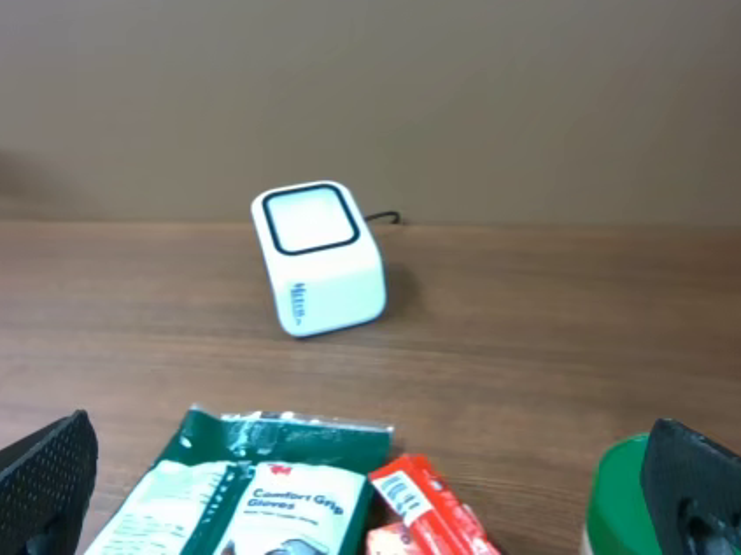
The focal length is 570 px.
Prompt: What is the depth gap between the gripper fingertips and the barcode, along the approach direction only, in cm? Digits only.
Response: 12.1

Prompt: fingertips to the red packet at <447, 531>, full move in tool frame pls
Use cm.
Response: right: 3.4, down: 15.2, forward: 10.3

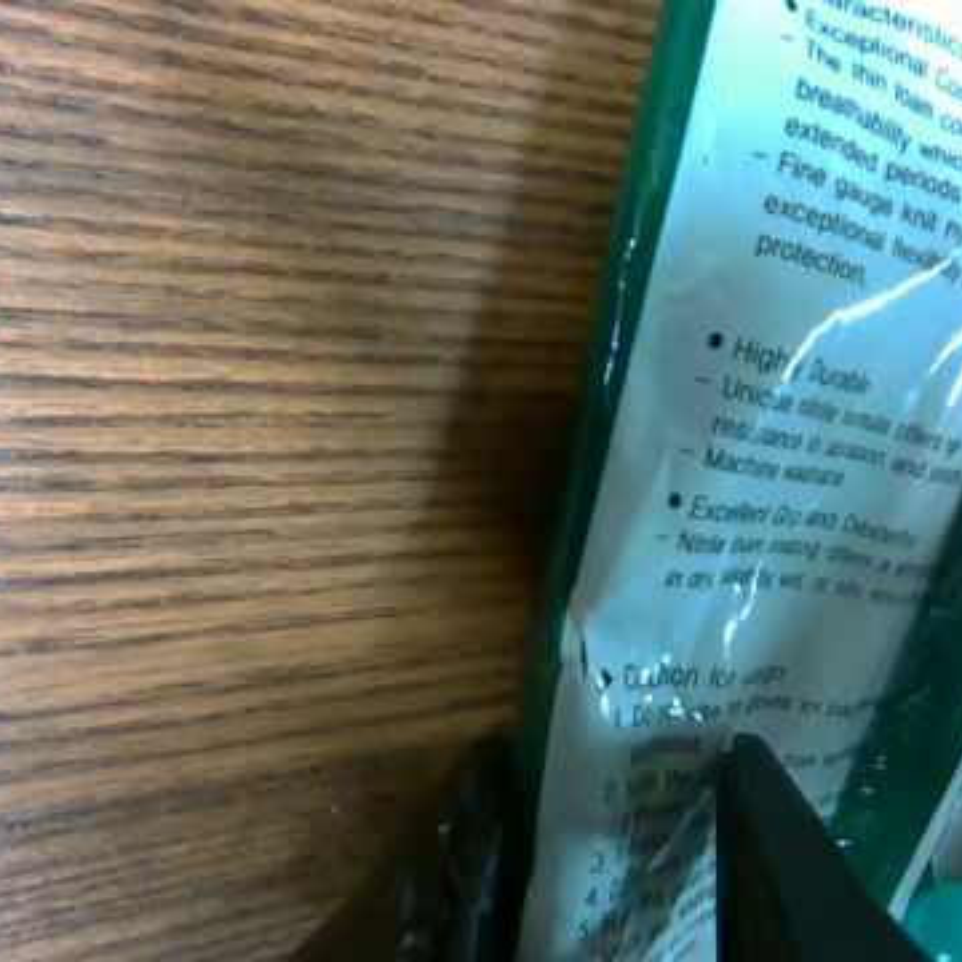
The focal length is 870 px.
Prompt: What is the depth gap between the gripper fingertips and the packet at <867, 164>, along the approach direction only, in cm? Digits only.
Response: 2.1

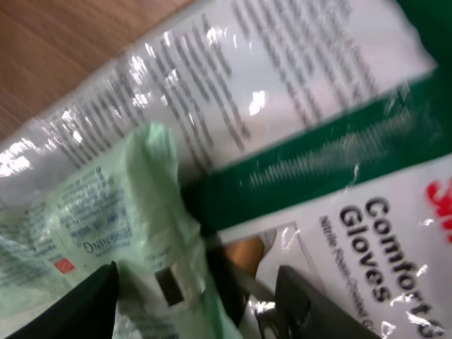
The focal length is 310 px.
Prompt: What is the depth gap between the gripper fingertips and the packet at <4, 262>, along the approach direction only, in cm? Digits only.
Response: 1.9

